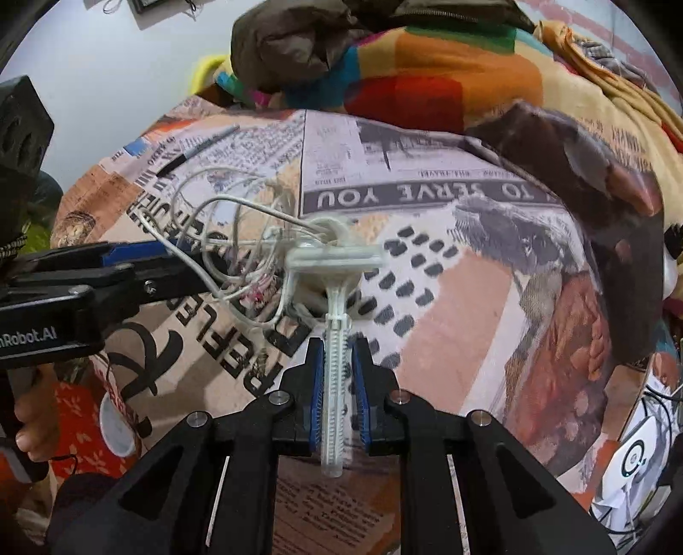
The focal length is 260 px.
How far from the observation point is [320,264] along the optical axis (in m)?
0.109

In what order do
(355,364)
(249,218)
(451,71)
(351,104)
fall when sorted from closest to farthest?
(355,364) < (249,218) < (451,71) < (351,104)

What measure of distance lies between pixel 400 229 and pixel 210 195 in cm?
17.8

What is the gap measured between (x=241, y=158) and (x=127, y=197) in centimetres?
22.1

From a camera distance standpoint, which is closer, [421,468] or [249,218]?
[421,468]

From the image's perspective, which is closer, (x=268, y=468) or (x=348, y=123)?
(x=268, y=468)

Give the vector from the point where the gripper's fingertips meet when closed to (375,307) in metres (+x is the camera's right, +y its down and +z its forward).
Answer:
(0.021, -0.023, 0.009)

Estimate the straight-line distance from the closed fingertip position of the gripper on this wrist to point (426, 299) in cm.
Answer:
5.5

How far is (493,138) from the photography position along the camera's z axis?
21.2 cm

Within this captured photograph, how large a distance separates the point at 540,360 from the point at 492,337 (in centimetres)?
4.8

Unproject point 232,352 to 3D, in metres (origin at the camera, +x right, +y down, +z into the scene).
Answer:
(-0.059, 0.040, 0.141)

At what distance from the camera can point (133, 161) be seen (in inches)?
12.80

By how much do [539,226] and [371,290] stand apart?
130 millimetres

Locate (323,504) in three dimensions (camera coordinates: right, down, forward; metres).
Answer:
(-0.005, 0.106, 0.093)

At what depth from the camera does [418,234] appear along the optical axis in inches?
6.07

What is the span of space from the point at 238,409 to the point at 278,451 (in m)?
0.073

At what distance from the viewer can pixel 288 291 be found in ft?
0.441

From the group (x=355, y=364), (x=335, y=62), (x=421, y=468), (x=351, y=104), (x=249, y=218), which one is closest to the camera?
(x=421, y=468)

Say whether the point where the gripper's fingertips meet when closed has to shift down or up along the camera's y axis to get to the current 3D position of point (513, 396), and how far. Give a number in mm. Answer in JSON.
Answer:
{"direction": "down", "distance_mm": 21}

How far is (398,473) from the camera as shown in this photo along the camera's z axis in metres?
0.095

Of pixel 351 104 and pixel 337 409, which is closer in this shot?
pixel 337 409

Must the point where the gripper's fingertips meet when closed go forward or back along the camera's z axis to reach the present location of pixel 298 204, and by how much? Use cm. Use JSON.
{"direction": "forward", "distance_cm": 5.8}

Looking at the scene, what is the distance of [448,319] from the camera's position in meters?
0.126

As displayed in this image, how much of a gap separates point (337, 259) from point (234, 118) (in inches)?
14.06

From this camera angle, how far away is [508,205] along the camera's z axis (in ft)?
0.497

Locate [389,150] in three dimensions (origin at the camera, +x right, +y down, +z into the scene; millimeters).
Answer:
(47, -111, 199)

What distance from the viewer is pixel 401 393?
0.078 meters
